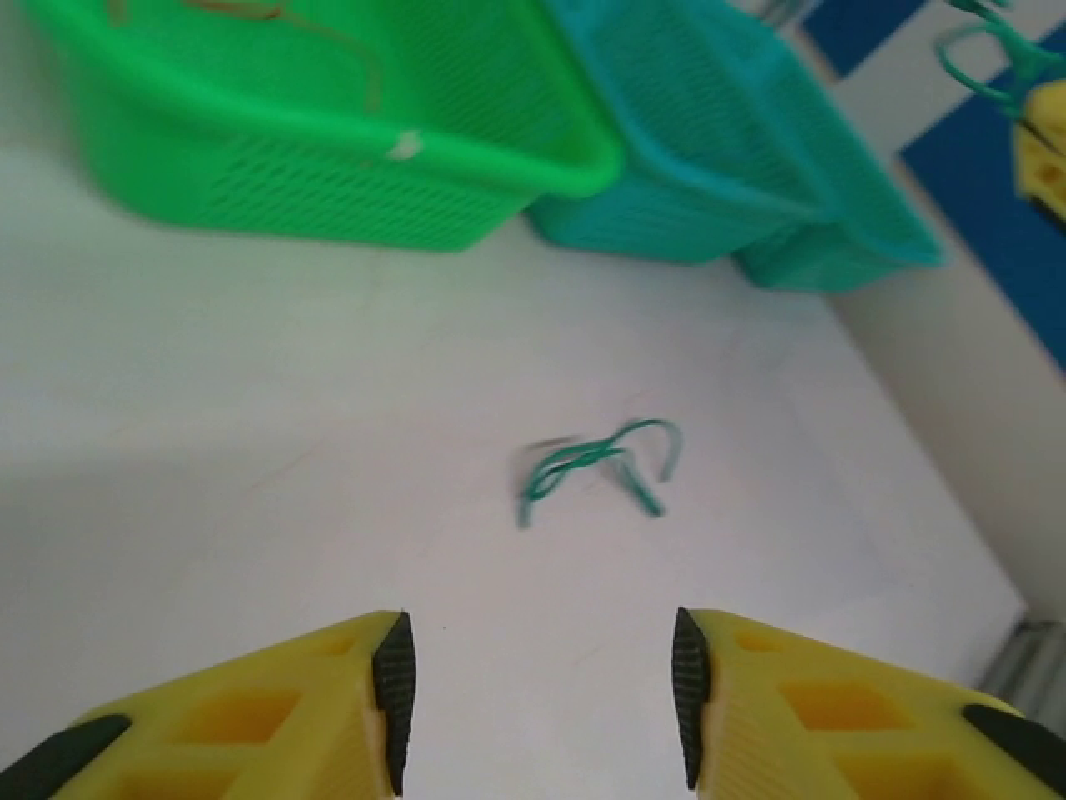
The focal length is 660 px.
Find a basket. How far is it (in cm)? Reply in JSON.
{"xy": [224, 120], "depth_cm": 19.6}
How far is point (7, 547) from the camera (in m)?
0.19
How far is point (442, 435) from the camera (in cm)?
30.2
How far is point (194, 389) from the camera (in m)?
0.24
